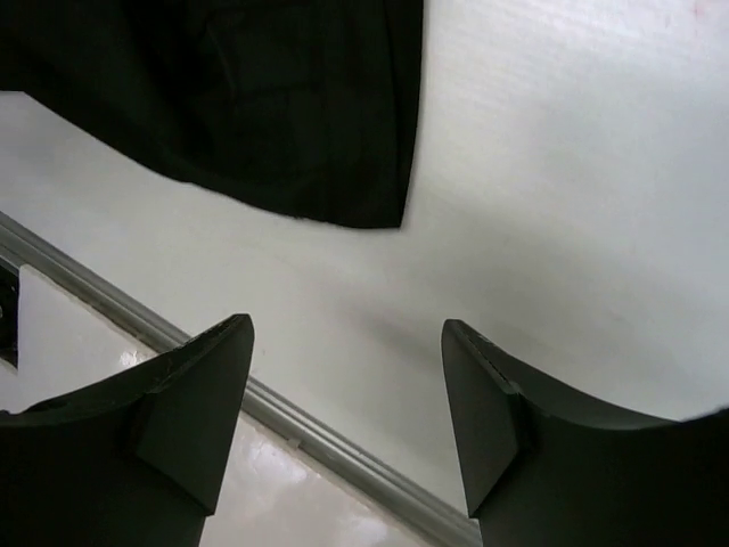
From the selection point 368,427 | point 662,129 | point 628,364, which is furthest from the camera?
point 368,427

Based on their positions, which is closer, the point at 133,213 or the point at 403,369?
the point at 403,369

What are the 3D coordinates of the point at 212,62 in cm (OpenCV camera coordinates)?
(-8.6, -12.2, 24.9)

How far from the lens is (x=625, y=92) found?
0.180 meters

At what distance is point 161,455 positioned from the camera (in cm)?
8.4

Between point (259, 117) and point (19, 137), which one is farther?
point (19, 137)

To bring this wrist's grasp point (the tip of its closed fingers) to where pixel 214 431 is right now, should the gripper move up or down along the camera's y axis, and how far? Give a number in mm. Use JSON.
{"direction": "down", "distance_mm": 22}

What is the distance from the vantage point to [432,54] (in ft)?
0.666

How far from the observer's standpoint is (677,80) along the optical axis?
0.172m

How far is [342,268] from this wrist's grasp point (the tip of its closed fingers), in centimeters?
11.2

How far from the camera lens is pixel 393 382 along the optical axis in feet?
0.883

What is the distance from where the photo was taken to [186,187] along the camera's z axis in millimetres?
287

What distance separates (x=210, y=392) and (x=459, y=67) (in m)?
0.173

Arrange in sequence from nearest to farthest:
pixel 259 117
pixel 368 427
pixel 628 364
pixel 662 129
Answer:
pixel 662 129 → pixel 628 364 → pixel 259 117 → pixel 368 427

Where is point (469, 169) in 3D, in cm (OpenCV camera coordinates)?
(5.0, -5.3, 21.3)

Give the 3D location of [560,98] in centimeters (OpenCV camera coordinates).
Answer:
(8.4, -7.7, 18.9)

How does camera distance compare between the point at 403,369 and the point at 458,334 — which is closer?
the point at 458,334

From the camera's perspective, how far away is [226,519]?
0.368 metres

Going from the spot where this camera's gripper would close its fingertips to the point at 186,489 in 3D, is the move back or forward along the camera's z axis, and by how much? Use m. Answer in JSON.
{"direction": "back", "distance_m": 0.054}

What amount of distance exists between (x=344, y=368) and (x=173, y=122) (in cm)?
18.4

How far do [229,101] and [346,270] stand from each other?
4.58 inches

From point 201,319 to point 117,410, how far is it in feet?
0.847

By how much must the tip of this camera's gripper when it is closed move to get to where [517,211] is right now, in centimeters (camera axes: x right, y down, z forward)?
(7.8, -4.9, 6.1)

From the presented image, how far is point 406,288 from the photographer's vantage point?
0.808ft

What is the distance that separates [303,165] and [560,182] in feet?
0.434

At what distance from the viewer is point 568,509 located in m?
0.064

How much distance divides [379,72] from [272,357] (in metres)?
0.189
